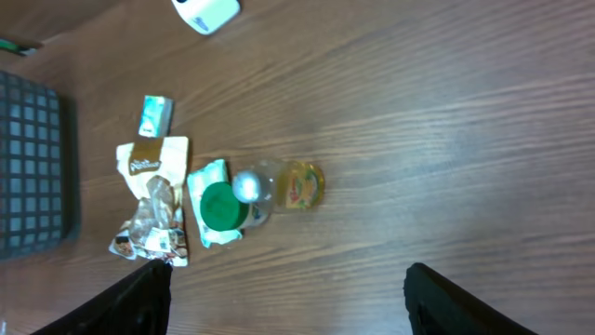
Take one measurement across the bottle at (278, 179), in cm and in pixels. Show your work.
Real span ≈ 5.6 cm
Opposite edges: (278, 160), (278, 211)
Span in the image = 211 − 160 = 51 px
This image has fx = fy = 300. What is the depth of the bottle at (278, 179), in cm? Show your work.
Depth = focal length × real span ÷ span in the image = 300 × 5.6 ÷ 51 = 32.9 cm
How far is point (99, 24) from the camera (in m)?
0.676
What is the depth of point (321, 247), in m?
0.419
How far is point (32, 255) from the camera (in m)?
0.729
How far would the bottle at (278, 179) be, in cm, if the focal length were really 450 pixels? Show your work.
Depth = focal length × real span ÷ span in the image = 450 × 5.6 ÷ 51 = 49.4 cm
